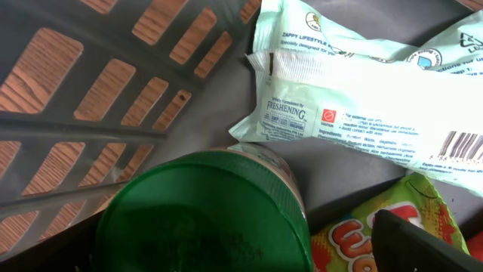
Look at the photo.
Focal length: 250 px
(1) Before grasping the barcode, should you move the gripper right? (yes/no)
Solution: Yes.
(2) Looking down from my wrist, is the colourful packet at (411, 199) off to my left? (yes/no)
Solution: No.
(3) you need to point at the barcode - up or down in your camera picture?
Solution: Up.
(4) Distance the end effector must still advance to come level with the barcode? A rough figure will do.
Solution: About 1 cm.
